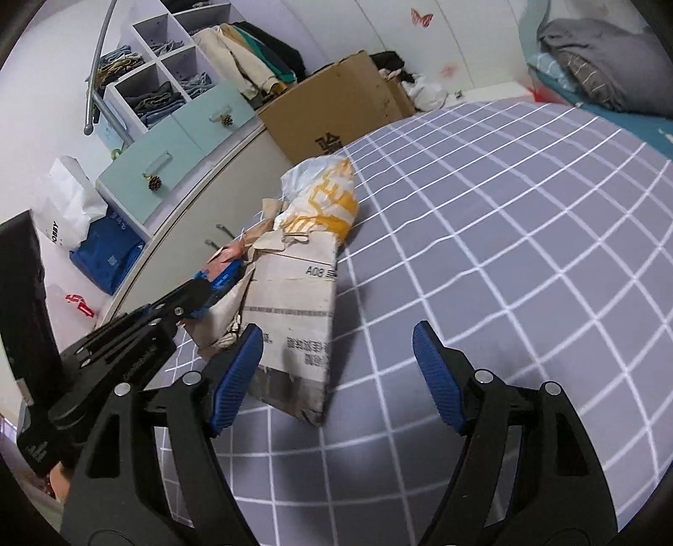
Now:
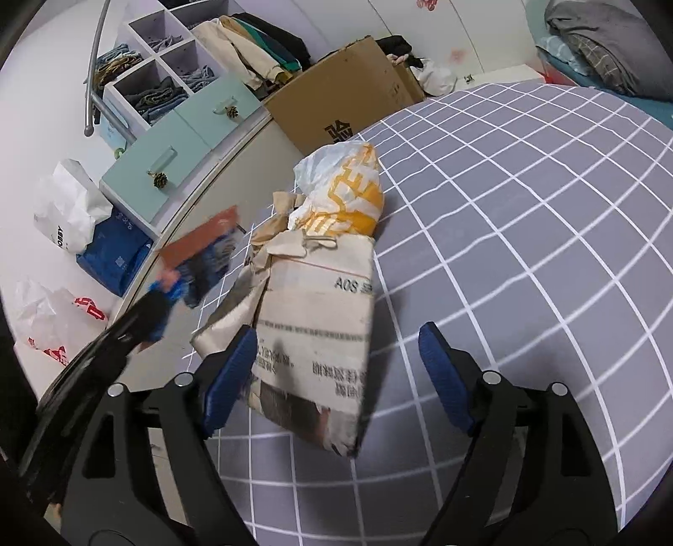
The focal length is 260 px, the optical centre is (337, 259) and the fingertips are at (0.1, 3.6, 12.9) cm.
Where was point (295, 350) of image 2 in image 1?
[273, 328]
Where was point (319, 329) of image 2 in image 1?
[292, 309]
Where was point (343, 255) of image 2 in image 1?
[313, 248]
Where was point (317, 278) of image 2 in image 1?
[292, 267]
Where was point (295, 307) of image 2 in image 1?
[274, 292]
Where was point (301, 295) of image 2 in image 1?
[279, 282]
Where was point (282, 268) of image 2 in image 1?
[265, 260]
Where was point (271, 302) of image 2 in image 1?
[255, 290]
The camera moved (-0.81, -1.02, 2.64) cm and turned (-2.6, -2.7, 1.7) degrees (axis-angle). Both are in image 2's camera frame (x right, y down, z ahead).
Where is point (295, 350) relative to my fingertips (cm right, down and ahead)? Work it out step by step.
Same point in image 1: (273, 328)
Lens distortion: small
With the camera's turn undone = (273, 328) rotated by (2.6, 2.7, -1.7) degrees = (288, 317)
Disparity in y = 317 - 350 = -33 px
Pixels from centre = 317 - 259 = 58 px
Depth = (focal length * move down - pixels from centre * move ahead) / disparity = (260 * (-1.02) - 58 * 2.64) / (-33) = (-265.2 - 153.12) / (-33) = -418.32 / (-33) = 12.7 cm
Right of the camera ~ -2.2 cm
Down from the camera ~ 4.7 cm
Offset = (right, down, depth) - fingertips = (-2.2, 4.7, 12.7) - (0.1, 3.6, 12.9) = (-2.3, 1.1, -0.2) cm
Between the fingers? maybe
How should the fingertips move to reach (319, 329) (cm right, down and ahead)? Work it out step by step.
Same point in image 1: (292, 309)
Lens distortion: small
With the camera's turn undone = (292, 309) rotated by (2.6, 2.7, -1.7) degrees = (306, 298)
Disparity in y = 298 - 329 = -31 px
Pixels from centre = 298 - 259 = 39 px
Depth = (focal length * move down - pixels from centre * move ahead) / disparity = (260 * (-1.02) - 39 * 2.64) / (-31) = (-265.2 - 102.96) / (-31) = -368.16 / (-31) = 11.9 cm
Right of the camera = (x - centre x) * depth / focal length = (319 - 337) * 11.9 / 260 = -0.8 cm
Down from the camera = (y - centre y) * depth / focal length = (329 - 259) * 11.9 / 260 = 3.2 cm
Offset = (right, down, depth) - fingertips = (-0.8, 3.2, 11.9) - (0.1, 3.6, 12.9) = (-0.9, -0.4, -1.0) cm
Between the fingers? yes
